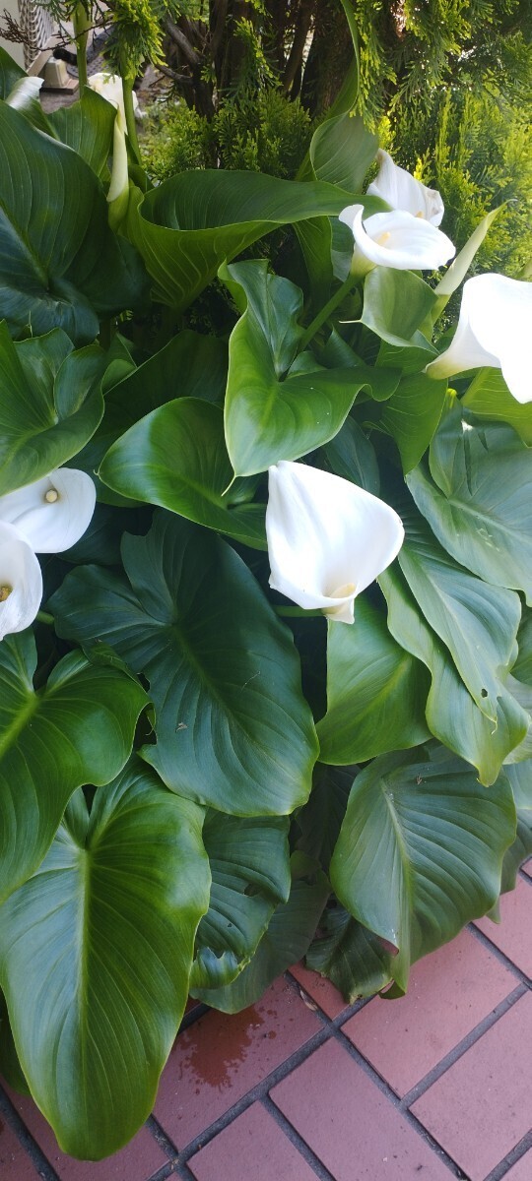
(1) So how far away from us is the large green leaf at (202, 666) in this picture? Answer in mm. Roughly is fine. Leave out the unit.
Solution: 1078
